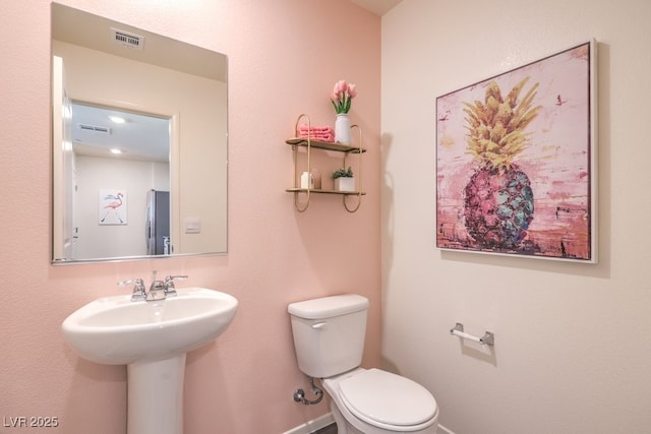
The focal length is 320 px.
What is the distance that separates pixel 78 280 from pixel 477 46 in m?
1.99

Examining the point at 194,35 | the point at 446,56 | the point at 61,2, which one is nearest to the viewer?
the point at 61,2

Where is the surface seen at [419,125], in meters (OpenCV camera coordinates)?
(0.54, -0.52, 1.81)

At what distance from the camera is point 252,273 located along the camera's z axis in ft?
5.10

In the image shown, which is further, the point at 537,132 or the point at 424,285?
the point at 424,285

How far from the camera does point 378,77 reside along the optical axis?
204cm

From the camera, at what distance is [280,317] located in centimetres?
164

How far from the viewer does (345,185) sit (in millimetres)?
1752

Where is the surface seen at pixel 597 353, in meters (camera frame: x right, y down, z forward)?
(1.00, 0.50, 1.17)

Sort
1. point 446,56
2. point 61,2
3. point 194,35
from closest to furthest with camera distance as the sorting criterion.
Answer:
point 61,2
point 194,35
point 446,56

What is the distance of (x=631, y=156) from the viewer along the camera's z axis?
1093 millimetres

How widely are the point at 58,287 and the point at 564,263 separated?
1.91m

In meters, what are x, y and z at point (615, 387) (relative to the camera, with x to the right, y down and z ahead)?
(1.03, 0.61, 1.13)

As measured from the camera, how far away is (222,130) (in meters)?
1.48

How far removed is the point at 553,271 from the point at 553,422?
0.60 metres

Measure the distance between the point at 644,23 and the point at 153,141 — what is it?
1868 millimetres

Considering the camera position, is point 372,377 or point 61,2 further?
point 372,377

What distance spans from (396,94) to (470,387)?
1662mm

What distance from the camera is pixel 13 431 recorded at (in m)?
1.08

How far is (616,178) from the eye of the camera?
1.12 metres

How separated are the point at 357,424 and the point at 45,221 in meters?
1.38

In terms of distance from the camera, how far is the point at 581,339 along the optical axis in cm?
121

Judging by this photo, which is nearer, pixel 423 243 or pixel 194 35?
pixel 194 35
